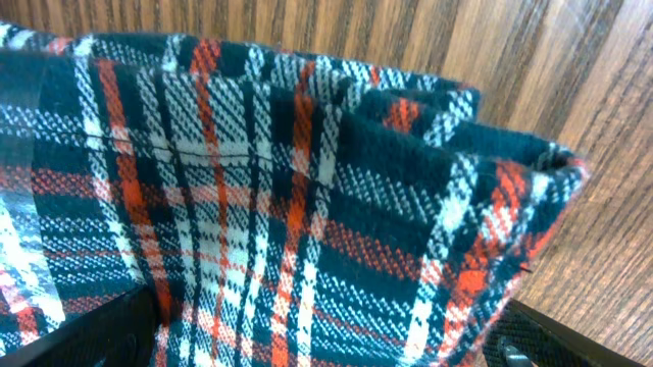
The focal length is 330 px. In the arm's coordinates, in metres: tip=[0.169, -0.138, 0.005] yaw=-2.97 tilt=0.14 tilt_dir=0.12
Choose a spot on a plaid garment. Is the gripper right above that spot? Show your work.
Plaid garment: at (282, 184)
Where the gripper would land: (322, 303)
Offset right in the image ~ -0.006 m
Offset up in the image ~ 0.043 m
Image right, in the arm's axes = (cos(yaw), sin(yaw)) = (cos(-2.97), sin(-2.97)) = (-0.985, -0.171)
Image up, in the arm's axes = (-sin(yaw), cos(yaw)) = (0.171, -0.985)
Move = offset right * image right + offset up * image up = -0.006 * (-0.985, -0.171) + 0.043 * (0.171, -0.985) = (0.013, -0.041) m
Goal = tip + move = (0.169, -0.138) + (0.013, -0.041) = (0.182, -0.179) m
Distance to move = sqrt(0.013**2 + (-0.041)**2) = 0.043 m
Lined up (within 0.02 m)? 0.043 >= 0.02, so no
